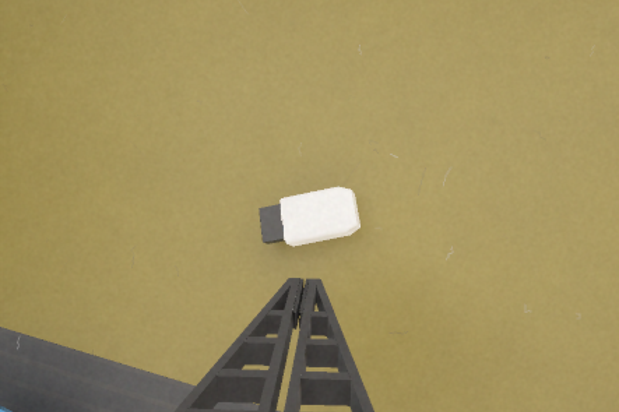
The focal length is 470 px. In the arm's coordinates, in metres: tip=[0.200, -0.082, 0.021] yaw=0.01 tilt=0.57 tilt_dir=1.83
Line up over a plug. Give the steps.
Plug: at (310, 217)
Where the gripper would land: (344, 288)
Error right in the picture ≈ -0.016 m
Error up in the picture ≈ 0.033 m
Picture right, in the arm's axes = (cos(yaw), sin(yaw)) = (cos(0.01), sin(0.01)) = (1.000, 0.010)
Picture up, in the arm's axes = (-sin(yaw), cos(yaw)) = (-0.010, 1.000)
Move = error right * picture right + error up * picture up = -0.016 * (1.000, 0.010) + 0.033 * (-0.010, 1.000) = (-0.016, 0.033) m
Target = tip + move = (0.200, -0.082) + (-0.016, 0.033) = (0.184, -0.049) m
Length of the move = sqrt((-0.016)^2 + 0.033^2) = 0.037 m
Lined up to begin with (within 0.02 m)? 0.037 >= 0.02, so no
